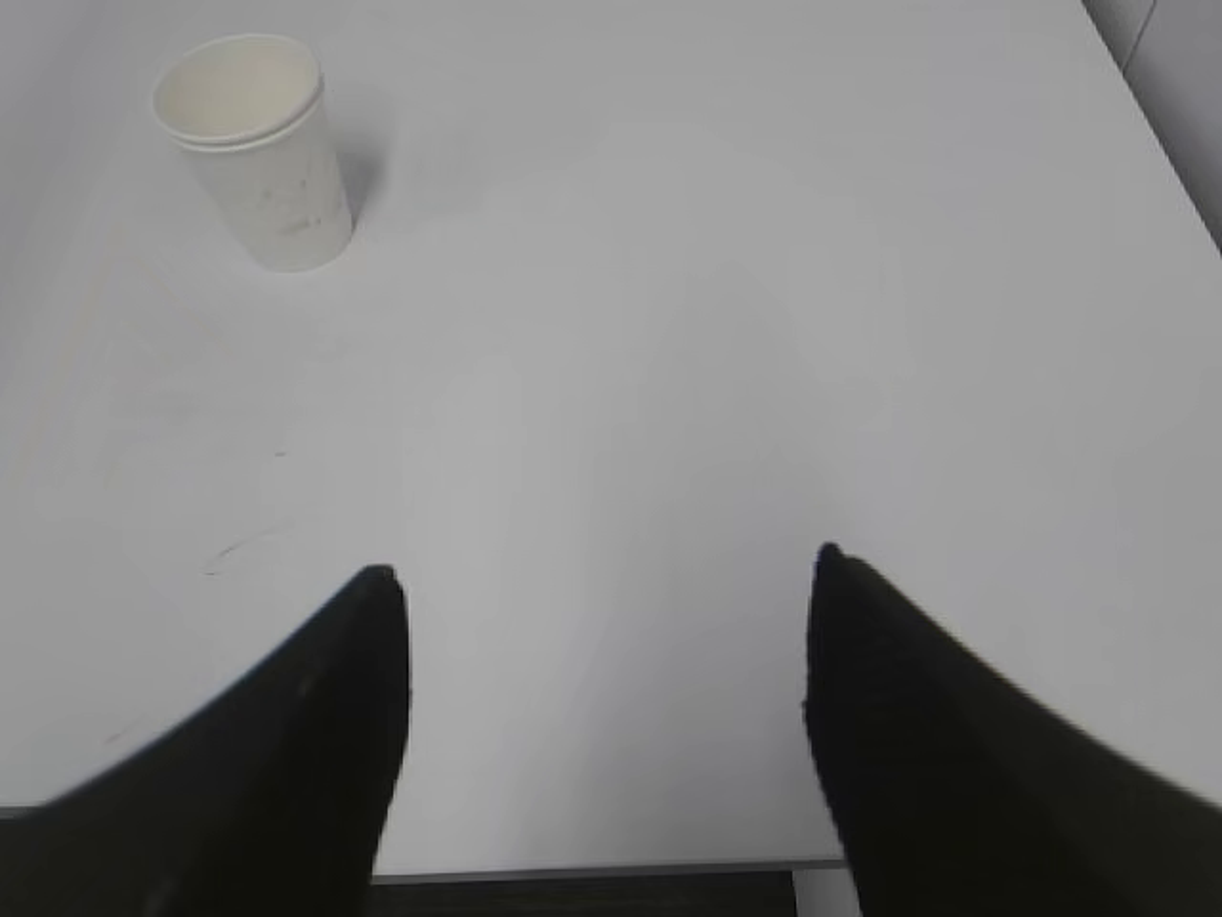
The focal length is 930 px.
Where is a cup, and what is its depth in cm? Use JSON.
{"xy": [239, 104], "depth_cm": 44.6}
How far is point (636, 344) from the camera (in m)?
0.424
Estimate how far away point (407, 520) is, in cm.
37.7
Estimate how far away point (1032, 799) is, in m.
0.070
